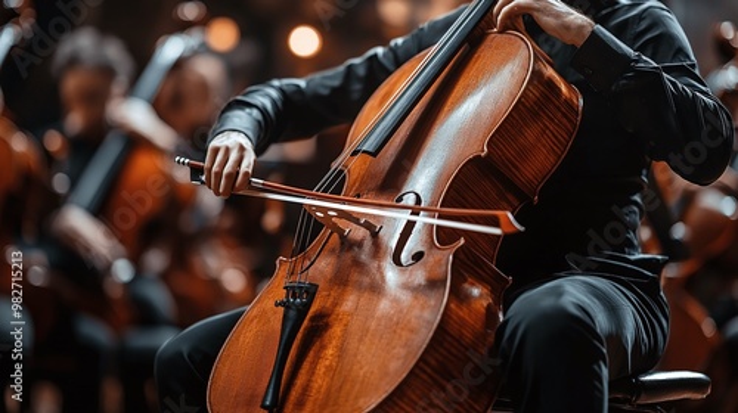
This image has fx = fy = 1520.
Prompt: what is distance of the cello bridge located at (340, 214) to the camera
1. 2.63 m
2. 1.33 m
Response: 1. 2.63 m

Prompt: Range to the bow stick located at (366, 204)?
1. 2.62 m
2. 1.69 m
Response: 1. 2.62 m

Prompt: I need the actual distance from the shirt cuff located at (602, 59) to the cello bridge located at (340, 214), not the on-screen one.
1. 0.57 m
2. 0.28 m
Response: 1. 0.57 m

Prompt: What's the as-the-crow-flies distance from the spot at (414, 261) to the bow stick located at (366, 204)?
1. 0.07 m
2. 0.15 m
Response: 2. 0.15 m

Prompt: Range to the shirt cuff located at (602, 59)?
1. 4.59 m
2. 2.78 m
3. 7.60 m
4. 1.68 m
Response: 2. 2.78 m

